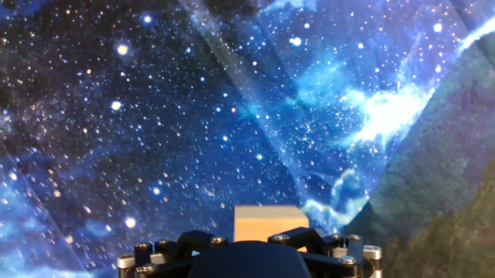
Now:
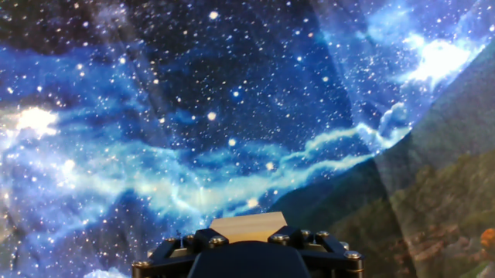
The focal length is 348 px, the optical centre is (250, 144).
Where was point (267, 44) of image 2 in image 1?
[185, 128]
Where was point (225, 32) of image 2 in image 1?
[133, 122]
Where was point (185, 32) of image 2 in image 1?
[85, 131]
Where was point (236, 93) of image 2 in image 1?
[157, 192]
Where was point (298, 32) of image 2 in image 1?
[219, 109]
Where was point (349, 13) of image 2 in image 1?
[274, 79]
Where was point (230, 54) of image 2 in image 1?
[143, 146]
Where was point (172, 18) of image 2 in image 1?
[68, 116]
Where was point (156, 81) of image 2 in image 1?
[58, 193]
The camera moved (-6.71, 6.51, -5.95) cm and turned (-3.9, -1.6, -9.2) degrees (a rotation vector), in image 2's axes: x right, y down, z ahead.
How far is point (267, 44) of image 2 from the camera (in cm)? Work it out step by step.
In image 1: (185, 128)
Lens distortion: small
Without the rotation = (185, 128) rotated by (3.9, 1.6, 9.2) degrees = (200, 95)
Disparity in x = 200 - 267 = -67 px
Pixels from centre = 200 - 250 = -50 px
Depth = (focal length * move right - pixels from centre * move ahead) / disparity = (348 * (-6.71) - (-50) * (-5.95)) / (-67) = (-2335.08 - 297.5) / (-67) = -2632.58 / (-67) = 39.3 cm
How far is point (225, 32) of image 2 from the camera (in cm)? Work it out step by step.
In image 1: (133, 122)
Lens distortion: small
Without the rotation = (133, 122) rotated by (3.9, 1.6, 9.2) degrees = (150, 81)
Disparity in x = 150 - 225 = -75 px
Pixels from centre = 150 - 250 = -100 px
Depth = (focal length * move right - pixels from centre * move ahead) / disparity = (348 * (-6.71) - (-100) * (-5.95)) / (-75) = (-2335.08 - 595) / (-75) = -2930.08 / (-75) = 39.1 cm
